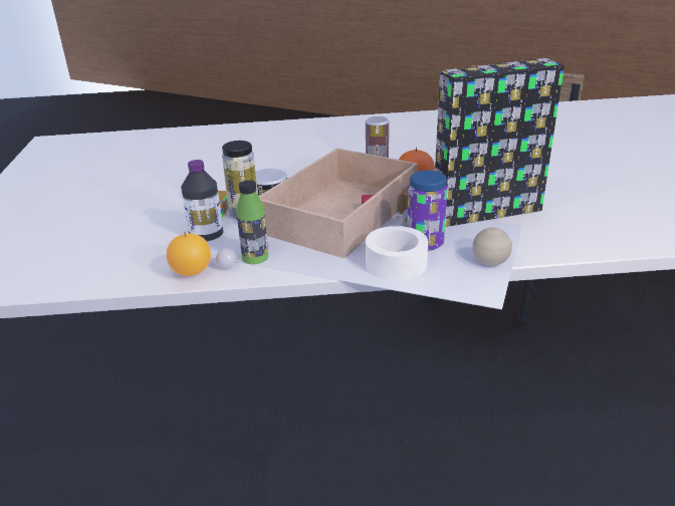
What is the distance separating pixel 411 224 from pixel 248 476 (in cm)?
107.7

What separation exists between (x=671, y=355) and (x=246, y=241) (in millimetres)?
1812

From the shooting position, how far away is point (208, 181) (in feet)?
3.86

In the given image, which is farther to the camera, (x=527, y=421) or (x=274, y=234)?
(x=527, y=421)

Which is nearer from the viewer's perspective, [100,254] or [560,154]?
[100,254]

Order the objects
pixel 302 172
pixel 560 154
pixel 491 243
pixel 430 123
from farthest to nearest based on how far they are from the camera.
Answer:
pixel 430 123, pixel 560 154, pixel 302 172, pixel 491 243

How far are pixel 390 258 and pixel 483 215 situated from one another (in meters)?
0.29

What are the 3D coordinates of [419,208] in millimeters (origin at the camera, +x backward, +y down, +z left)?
(-1119, -79, -144)

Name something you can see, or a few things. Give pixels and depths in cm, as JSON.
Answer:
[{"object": "jar", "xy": [237, 170], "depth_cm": 122.9}, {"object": "ball", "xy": [492, 246], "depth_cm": 107.3}]

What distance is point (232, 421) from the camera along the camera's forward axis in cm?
204.4

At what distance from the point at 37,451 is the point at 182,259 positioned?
49.92 inches

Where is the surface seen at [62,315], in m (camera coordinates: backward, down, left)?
(-2.574, 0.261, 1.141)

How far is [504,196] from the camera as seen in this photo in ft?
4.08

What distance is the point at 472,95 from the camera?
1.12m

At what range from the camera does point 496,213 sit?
49.56 inches

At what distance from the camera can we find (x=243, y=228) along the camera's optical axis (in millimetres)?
1106

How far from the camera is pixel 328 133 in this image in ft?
5.67

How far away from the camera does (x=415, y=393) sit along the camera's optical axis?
214.0 centimetres
